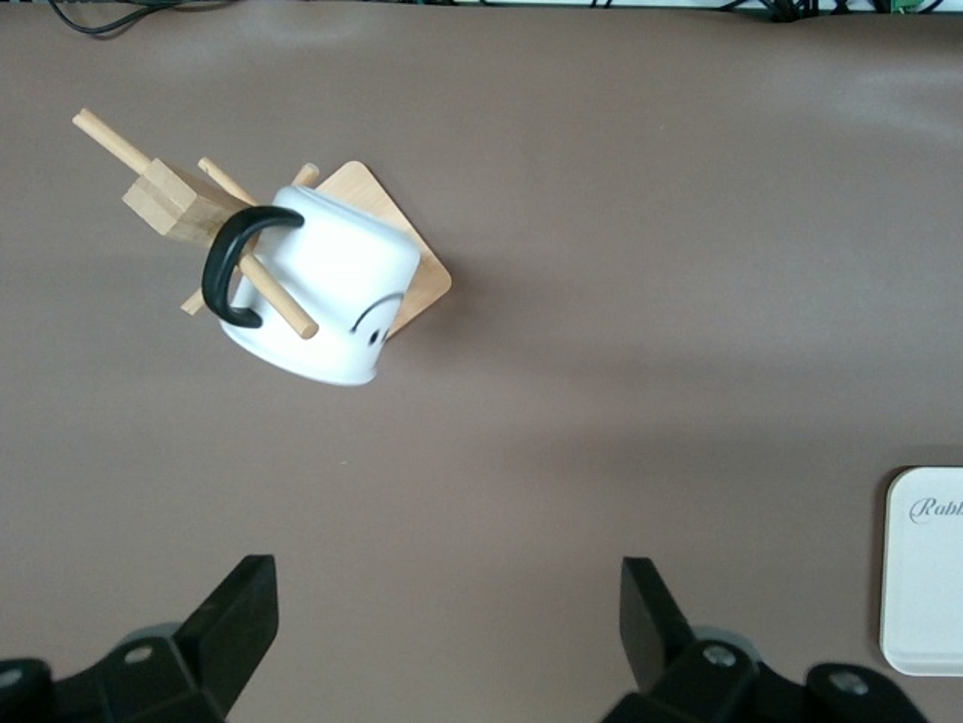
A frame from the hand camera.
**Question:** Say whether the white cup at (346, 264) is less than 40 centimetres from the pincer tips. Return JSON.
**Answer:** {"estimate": true}

